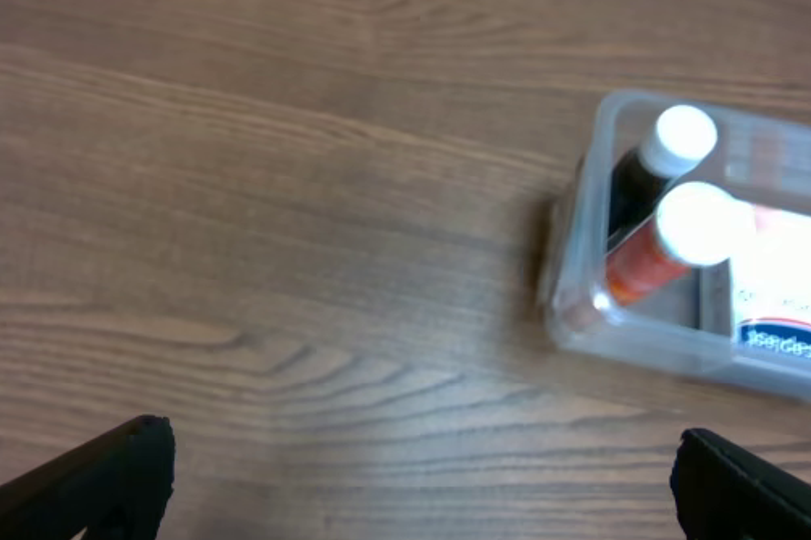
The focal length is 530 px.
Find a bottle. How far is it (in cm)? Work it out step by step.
Location: (698, 228)
Edge pixels: (659, 203), (689, 269)
Size in pixels = sqrt((689 - 659)**2 + (269 - 203)**2) = 72 px
True size ~ 2.9 cm
Distance from the camera = focal length * true size / size in pixels = 530 * 2.9 / 72 = 21.3 cm
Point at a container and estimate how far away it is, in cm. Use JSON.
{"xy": [795, 168], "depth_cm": 30.2}
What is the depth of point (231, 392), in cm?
29.9
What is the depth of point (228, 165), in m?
0.346
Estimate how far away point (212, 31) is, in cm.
38.1
